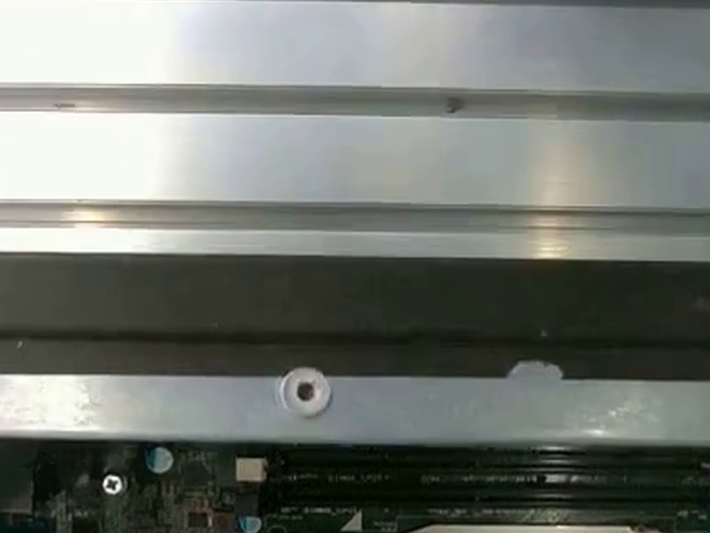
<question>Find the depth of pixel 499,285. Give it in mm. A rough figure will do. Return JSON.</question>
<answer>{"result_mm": 74}</answer>
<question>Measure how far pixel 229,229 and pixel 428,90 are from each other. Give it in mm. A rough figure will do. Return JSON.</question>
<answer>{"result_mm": 84}</answer>
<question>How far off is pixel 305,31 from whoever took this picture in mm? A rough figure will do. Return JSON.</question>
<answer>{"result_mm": 257}</answer>
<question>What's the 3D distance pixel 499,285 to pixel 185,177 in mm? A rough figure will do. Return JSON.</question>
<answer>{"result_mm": 192}</answer>
